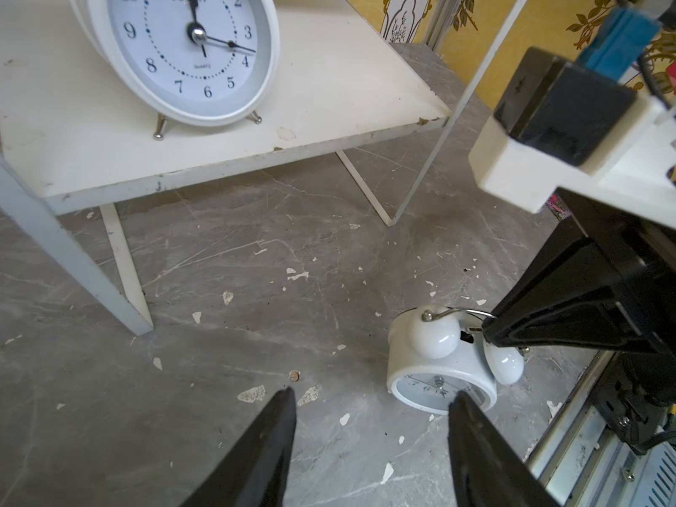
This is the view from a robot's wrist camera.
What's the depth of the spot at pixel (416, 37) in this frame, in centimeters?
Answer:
74.1 centimeters
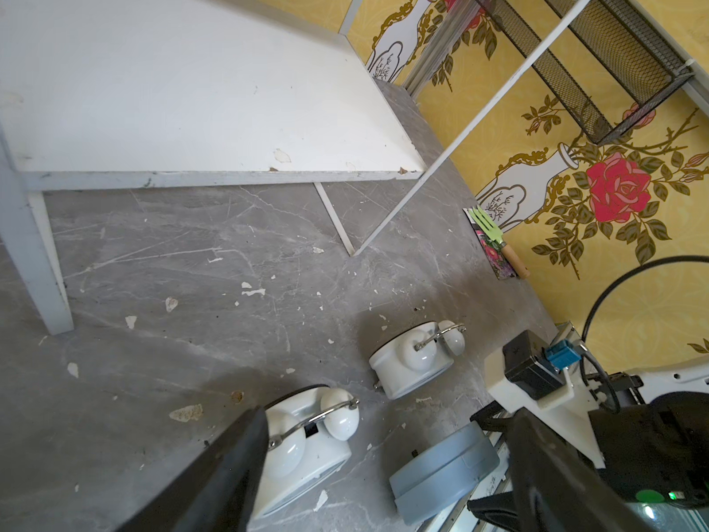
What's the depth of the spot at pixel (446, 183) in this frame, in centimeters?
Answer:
66.5 centimeters
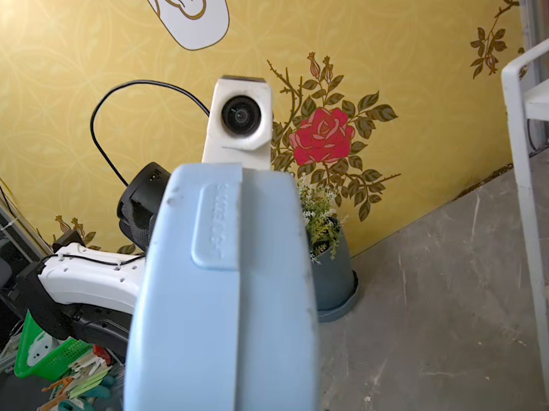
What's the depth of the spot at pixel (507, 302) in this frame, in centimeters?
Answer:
54.4 centimeters
